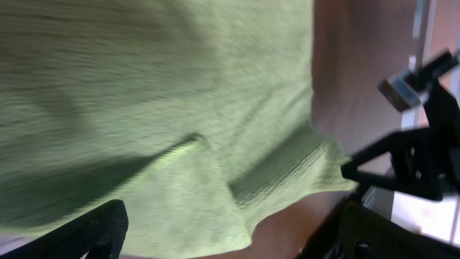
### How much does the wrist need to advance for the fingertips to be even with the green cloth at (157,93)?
7.7 cm.

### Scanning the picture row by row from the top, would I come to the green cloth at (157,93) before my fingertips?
Yes.

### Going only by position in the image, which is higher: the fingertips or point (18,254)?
The fingertips.

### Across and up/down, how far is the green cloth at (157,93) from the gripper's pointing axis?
Left: 4.8 cm; up: 2.7 cm.

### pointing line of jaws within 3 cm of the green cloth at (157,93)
No.

